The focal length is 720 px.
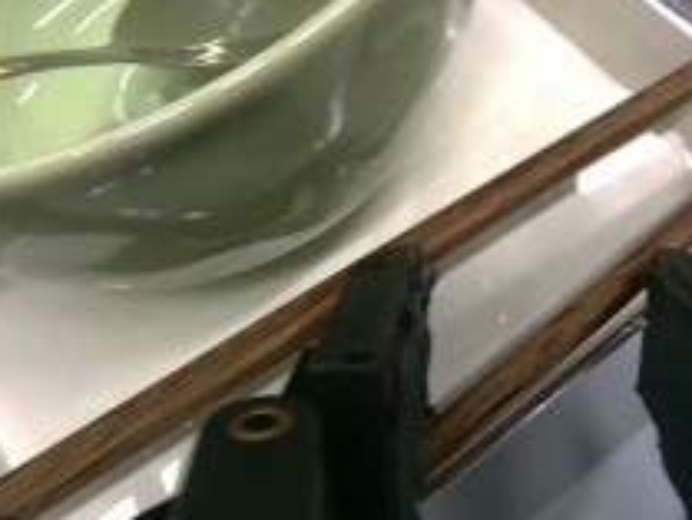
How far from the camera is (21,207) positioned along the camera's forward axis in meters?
0.080

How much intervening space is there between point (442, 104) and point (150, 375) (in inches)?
2.99

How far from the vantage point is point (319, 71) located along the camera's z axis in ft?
0.257

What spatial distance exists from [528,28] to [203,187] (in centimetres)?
9.3

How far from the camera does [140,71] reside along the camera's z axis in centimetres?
15.4

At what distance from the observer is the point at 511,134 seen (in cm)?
13.9

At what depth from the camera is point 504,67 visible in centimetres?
14.6

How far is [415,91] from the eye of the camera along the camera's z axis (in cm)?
10.2

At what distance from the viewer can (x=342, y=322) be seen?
0.267 feet

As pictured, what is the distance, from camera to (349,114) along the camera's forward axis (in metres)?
0.090

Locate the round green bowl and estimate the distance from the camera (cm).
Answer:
(180, 137), 7.5 cm

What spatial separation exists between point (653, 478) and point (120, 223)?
0.086 metres

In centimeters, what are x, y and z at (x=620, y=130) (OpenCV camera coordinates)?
(4.7, -2.2, 11.8)

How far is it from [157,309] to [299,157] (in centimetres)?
6.2

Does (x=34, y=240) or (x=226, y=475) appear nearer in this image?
(x=226, y=475)

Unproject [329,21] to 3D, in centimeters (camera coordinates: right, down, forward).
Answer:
(-0.1, -2.4, 7.4)

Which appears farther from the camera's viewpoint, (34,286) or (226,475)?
(34,286)
